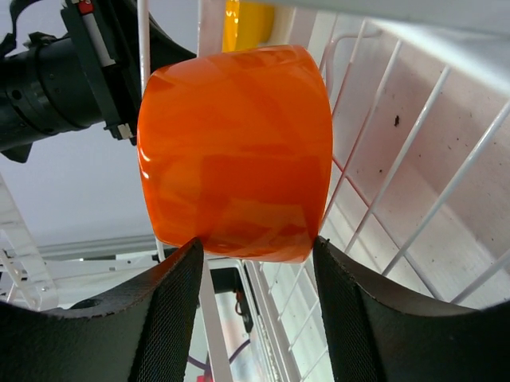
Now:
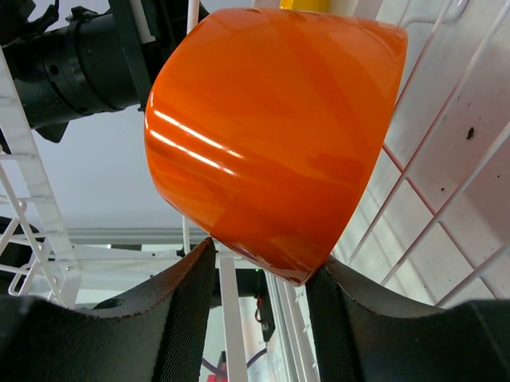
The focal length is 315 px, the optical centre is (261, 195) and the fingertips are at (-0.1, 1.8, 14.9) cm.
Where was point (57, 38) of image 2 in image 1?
[17, 64]
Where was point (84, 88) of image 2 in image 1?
[48, 110]
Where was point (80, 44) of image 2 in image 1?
[42, 69]
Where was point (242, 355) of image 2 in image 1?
[224, 353]
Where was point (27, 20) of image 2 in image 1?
out of view
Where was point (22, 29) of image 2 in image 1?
out of view
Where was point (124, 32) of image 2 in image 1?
[84, 56]
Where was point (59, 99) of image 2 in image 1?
[24, 122]
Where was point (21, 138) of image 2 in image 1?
out of view
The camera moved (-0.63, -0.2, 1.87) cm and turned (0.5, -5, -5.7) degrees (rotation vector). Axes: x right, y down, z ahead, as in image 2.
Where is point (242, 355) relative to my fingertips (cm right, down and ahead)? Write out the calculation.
Match in image 1: (224, 353)
Lens distortion: small
Corrected for the turn = (224, 353) rotated by (-0.5, 5, 5.7) degrees = (236, 352)
Disparity in x = 236 − 242 = -6 px, too small to triangulate
Depth by eye ≈ 24.3 cm
Right of the camera = (x − centre x) × depth / focal length = (242 − 261) × 24.3 / 315 = -1.5 cm
Down from the camera = (y − centre y) × depth / focal length = (355 − 195) × 24.3 / 315 = 12.3 cm
From the fingertips = (right, down, depth) − fingertips = (-1.5, 12.3, 24.3) − (-0.1, 1.8, 14.9) = (-1.4, 10.5, 9.4) cm
Between the fingers? no
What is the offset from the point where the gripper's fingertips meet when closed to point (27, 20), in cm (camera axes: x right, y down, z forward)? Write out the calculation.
Match in image 1: out of view, so can't triangulate
Depth by eye ≈ 18.8 cm
Right of the camera ≈ -14.2 cm
Down from the camera ≈ -10.7 cm
From the fingertips = (right, down, depth) − fingertips = (-14.2, -10.7, 18.8) − (-0.1, 1.8, 14.9) = (-14.1, -12.5, 3.9) cm
Between the fingers? no
